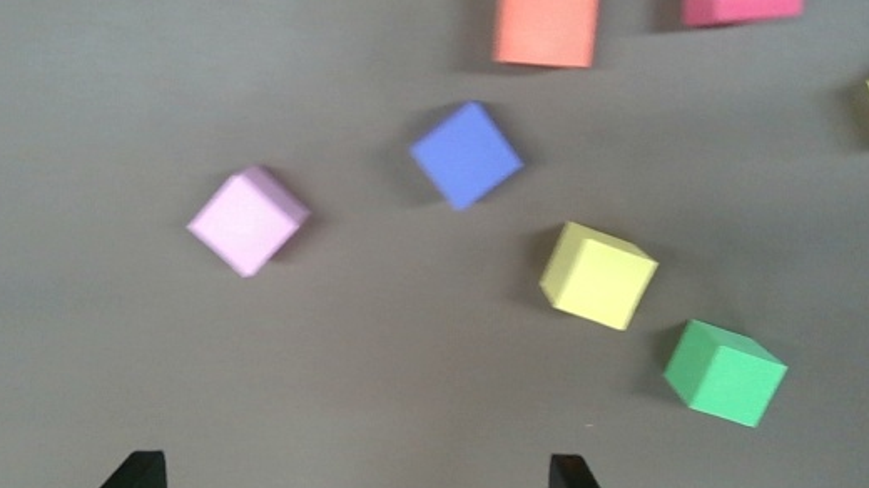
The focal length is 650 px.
- Before I do anything, I need to know how wide the purple block seen at (249, 218) is.
A: 4.7 centimeters
B: 8.0 centimeters
- B
- width check, the yellow block seen at (595, 279) vs 11 centimeters: is it wider
A: Yes
B: No
- B
- Along the viewing direction, how far away is the purple block seen at (249, 218)?
A: 51.6 centimeters
B: 24.9 centimeters
- A
- In three-dimensional space, how far apart are the yellow block seen at (595, 279) and the orange block seen at (547, 14)?
A: 20.7 centimeters
B: 37.7 centimeters
- A
